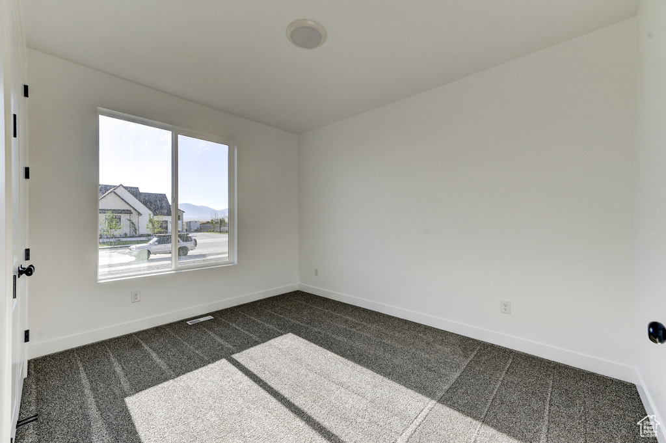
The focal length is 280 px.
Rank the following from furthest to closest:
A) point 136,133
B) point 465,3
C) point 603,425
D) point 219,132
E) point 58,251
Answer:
point 219,132 → point 136,133 → point 58,251 → point 465,3 → point 603,425

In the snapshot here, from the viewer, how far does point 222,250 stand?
385cm

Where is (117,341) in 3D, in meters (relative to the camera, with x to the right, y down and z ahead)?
(-2.12, 1.18, 2.74)

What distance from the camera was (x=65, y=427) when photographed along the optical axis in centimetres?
164

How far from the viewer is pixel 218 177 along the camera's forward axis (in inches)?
150

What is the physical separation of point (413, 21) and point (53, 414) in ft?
11.9

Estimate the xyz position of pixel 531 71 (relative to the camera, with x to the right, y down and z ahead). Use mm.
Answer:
(1777, -1338, 2490)

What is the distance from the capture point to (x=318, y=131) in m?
4.46

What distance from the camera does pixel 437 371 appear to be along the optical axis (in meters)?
2.25

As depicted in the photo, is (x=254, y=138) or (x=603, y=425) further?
(x=254, y=138)

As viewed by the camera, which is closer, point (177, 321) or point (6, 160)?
point (6, 160)

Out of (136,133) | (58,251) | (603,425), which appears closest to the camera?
(603,425)

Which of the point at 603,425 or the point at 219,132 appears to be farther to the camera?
the point at 219,132

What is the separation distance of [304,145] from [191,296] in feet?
9.27

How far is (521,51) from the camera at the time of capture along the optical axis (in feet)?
8.07

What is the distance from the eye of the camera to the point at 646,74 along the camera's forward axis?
1.86 meters

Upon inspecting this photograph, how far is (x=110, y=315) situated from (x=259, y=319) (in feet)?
4.88

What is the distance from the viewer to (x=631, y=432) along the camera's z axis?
5.20ft

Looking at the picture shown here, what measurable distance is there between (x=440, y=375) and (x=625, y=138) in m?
2.28

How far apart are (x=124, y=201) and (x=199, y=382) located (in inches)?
81.5

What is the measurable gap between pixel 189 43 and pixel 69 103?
134 cm

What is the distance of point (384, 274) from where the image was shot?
3.62 metres

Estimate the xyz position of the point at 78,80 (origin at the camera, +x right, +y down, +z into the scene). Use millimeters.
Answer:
(-2434, -1343, 2662)
